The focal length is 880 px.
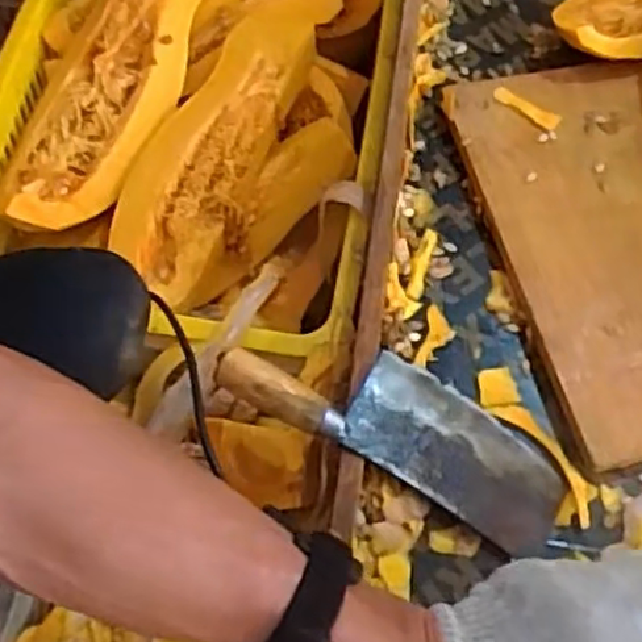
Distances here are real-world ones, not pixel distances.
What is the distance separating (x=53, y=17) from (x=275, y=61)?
0.234 meters

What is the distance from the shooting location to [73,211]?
80.1cm

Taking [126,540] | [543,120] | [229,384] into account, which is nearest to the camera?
[126,540]

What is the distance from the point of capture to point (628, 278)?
0.716 metres

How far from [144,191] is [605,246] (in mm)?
415

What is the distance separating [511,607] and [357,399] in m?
0.259

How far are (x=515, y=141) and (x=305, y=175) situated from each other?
205mm

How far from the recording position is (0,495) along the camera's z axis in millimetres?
353

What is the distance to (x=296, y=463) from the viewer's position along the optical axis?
0.683 meters

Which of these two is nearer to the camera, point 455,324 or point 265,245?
point 455,324

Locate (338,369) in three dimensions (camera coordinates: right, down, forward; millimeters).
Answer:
(15, 39, 714)

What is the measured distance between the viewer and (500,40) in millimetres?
865

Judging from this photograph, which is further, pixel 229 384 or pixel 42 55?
pixel 42 55

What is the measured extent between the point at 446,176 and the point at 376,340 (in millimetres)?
194

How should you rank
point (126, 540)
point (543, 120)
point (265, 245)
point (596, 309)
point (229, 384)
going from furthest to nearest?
point (265, 245)
point (543, 120)
point (596, 309)
point (229, 384)
point (126, 540)

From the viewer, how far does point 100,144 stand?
0.839 meters

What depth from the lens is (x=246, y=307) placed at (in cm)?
73.0

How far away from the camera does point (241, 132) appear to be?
836 mm

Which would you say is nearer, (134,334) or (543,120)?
(134,334)

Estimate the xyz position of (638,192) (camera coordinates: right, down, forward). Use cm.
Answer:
(28.2, -11.4, 76.8)

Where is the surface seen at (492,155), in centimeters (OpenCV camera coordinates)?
(15.3, -14.7, 77.5)

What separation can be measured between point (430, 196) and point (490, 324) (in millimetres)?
132

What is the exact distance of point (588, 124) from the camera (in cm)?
79.3
